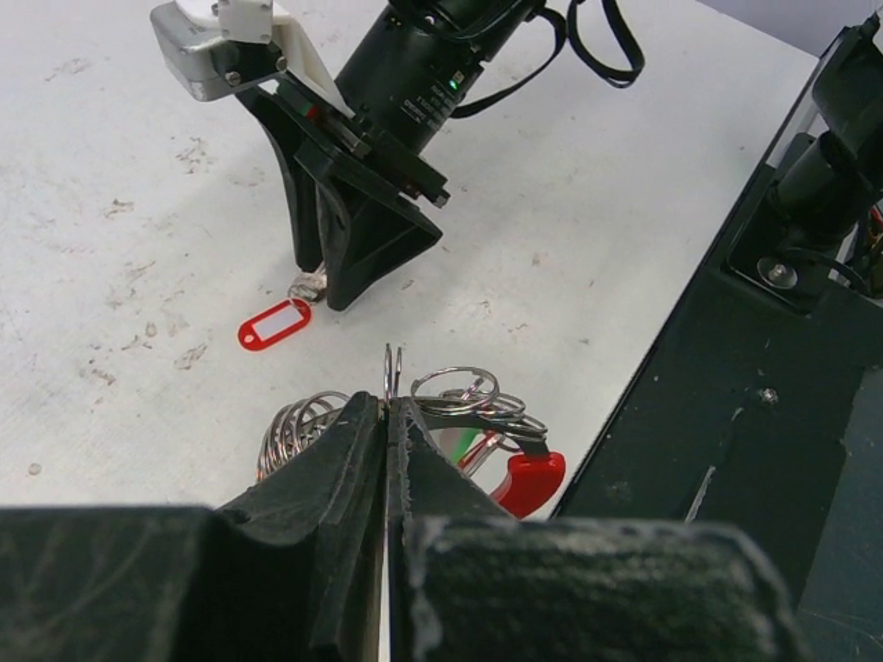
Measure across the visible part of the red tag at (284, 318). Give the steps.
Real size ≈ 4.8 cm
Opposite edges: (242, 342), (308, 306)
Apparent size = √((308 − 242)² + (342 − 306)²) = 75 px
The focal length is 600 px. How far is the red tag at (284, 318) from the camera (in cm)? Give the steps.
Depth = focal length × real size ÷ apparent size = 600 × 4.8 ÷ 75 = 38.4 cm
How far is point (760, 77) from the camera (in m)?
0.57
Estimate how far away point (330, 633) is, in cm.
6.3
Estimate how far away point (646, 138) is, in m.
0.51
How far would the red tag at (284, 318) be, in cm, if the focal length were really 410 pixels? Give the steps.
Depth = focal length × real size ÷ apparent size = 410 × 4.8 ÷ 75 = 26.2 cm
